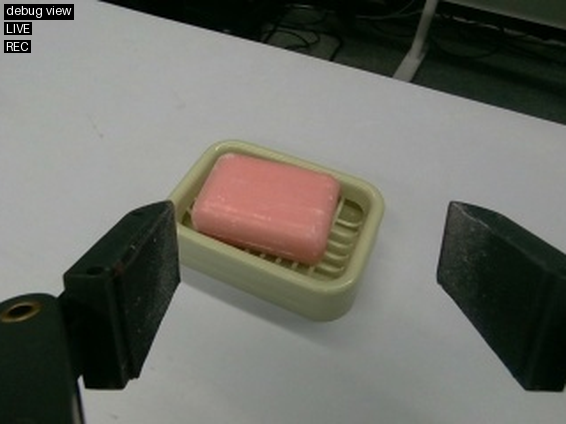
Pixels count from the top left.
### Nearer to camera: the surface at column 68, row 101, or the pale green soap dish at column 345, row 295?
pale green soap dish at column 345, row 295

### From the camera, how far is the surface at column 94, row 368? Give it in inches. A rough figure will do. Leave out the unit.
3

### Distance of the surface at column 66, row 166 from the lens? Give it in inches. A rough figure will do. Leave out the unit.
11

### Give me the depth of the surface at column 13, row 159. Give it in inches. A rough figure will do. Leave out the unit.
12

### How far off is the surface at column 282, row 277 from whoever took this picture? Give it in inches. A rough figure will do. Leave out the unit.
8

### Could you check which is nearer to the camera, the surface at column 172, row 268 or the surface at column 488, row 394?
surface at column 172, row 268

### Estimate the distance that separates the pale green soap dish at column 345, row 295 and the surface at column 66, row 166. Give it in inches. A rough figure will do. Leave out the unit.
9

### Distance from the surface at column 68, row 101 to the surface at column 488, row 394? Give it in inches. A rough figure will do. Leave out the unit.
15

